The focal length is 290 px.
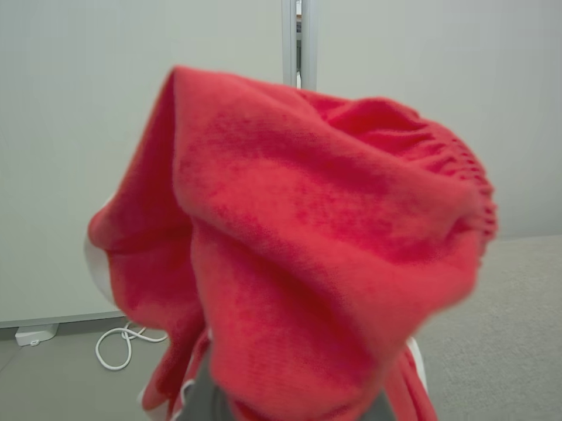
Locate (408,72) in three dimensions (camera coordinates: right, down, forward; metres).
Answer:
(0.294, -0.322, 0.649)

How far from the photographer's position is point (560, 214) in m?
0.841

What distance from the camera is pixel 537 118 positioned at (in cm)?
72.1

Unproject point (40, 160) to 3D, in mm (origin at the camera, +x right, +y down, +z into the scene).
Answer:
(-529, -110, 629)

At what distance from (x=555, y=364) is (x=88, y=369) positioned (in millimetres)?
897

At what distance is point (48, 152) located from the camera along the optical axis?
625 mm

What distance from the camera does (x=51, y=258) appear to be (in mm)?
710

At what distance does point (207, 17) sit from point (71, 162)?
1.416 feet

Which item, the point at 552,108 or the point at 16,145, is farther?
the point at 552,108

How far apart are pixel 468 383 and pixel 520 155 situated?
0.776m

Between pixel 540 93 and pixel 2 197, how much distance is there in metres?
1.337

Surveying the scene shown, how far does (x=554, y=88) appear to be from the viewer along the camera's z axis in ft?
2.276

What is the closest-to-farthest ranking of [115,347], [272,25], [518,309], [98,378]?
[518,309] → [272,25] → [98,378] → [115,347]

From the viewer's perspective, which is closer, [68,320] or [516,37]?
[516,37]

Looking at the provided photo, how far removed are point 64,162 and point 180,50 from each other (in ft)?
1.165

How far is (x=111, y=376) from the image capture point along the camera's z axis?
2.246 feet

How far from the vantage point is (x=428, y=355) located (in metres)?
0.273

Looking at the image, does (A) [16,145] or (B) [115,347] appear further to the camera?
(B) [115,347]

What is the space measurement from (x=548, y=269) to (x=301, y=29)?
62.5cm

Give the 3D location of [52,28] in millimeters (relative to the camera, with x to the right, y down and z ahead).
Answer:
(-446, -355, 546)

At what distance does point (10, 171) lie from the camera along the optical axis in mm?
627

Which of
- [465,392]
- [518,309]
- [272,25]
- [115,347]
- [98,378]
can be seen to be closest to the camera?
[465,392]

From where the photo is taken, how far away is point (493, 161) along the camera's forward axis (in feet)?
2.471
